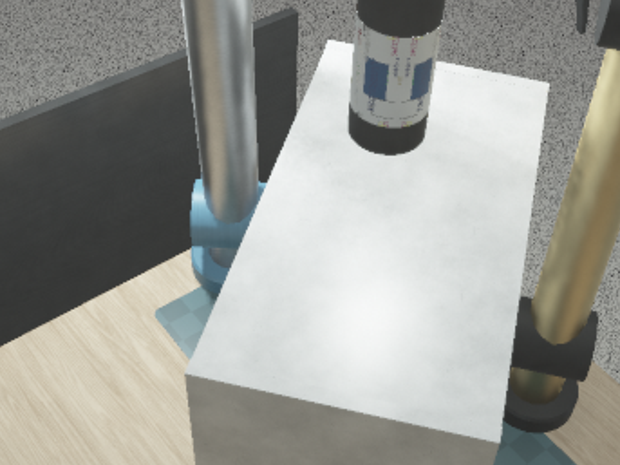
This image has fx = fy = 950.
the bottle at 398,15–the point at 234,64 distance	29.5 centimetres
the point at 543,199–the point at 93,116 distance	160.6 centimetres
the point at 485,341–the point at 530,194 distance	20.8 centimetres
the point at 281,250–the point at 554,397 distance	57.6 centimetres
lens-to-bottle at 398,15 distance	90.2 centimetres
